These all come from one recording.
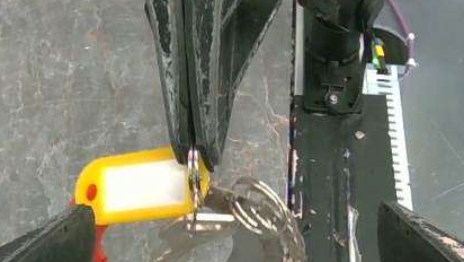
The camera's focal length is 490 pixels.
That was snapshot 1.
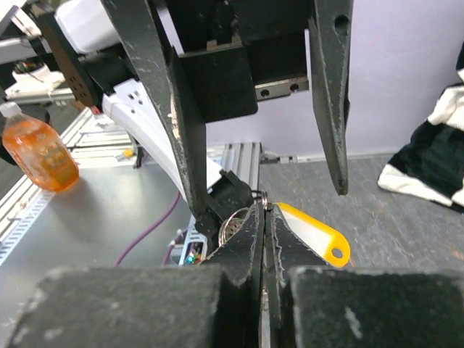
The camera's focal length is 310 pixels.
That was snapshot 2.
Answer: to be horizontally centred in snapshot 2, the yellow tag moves left.
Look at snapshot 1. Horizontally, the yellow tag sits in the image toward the left.
